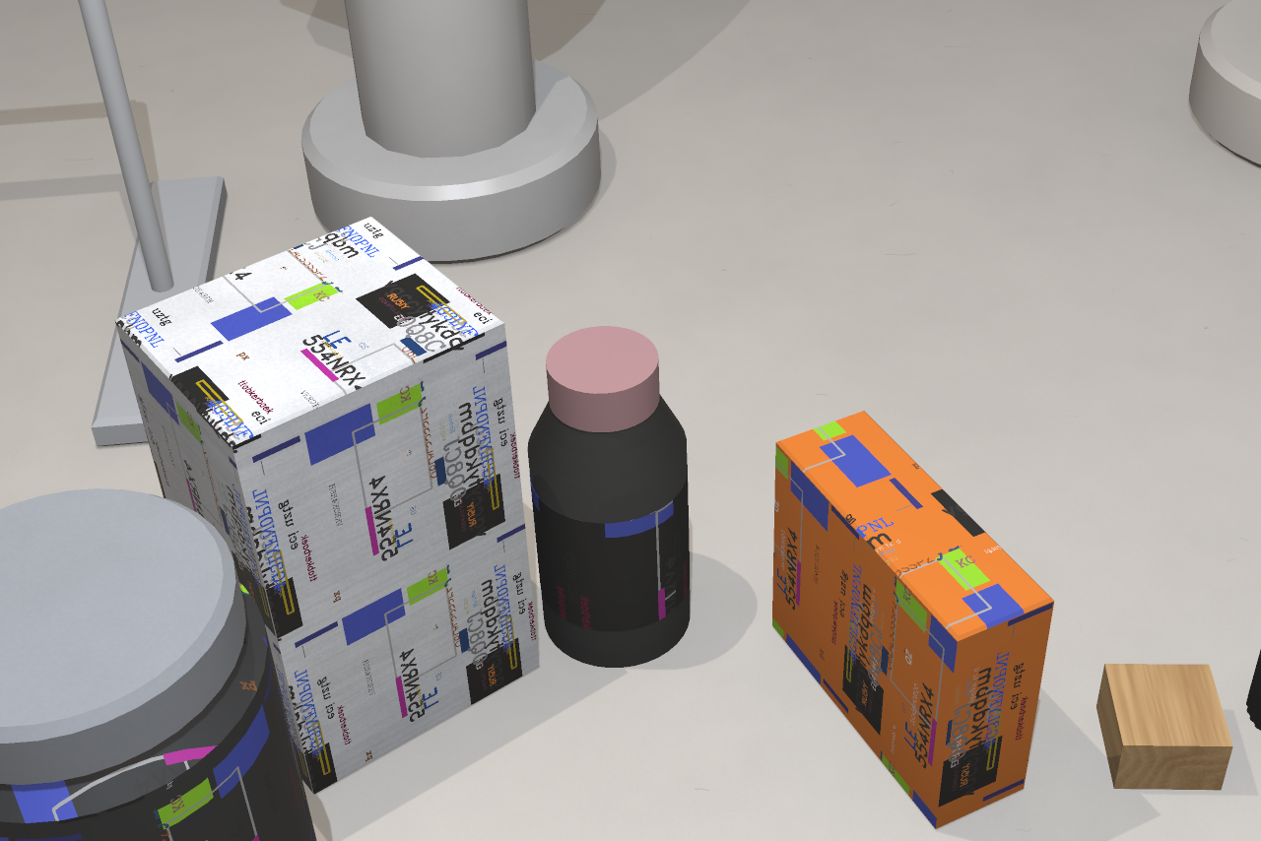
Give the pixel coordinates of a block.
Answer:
(1162, 727)

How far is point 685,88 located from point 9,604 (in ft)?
1.668

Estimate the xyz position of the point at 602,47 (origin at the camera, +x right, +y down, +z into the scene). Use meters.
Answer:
(-0.013, -0.174, 0.808)

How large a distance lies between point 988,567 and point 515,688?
0.146 meters

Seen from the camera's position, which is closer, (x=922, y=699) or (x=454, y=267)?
(x=922, y=699)

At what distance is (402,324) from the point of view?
1.394 ft

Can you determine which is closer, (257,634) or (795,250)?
(257,634)

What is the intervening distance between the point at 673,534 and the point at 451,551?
6.4cm

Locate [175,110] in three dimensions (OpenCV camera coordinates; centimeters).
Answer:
(-20.4, -13.9, 77.5)

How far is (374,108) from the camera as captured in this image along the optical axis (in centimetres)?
66.4

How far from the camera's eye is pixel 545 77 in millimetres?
713

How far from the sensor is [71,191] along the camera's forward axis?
72.4cm

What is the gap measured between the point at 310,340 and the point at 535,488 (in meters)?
0.084

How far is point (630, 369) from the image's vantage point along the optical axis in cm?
45.5

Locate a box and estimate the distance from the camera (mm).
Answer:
(350, 481), 419 mm

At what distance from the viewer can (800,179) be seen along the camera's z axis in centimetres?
70.9

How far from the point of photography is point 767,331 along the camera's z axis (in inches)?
24.72

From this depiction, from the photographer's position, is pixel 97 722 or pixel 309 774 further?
pixel 309 774

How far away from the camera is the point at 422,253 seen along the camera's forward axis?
66.3cm
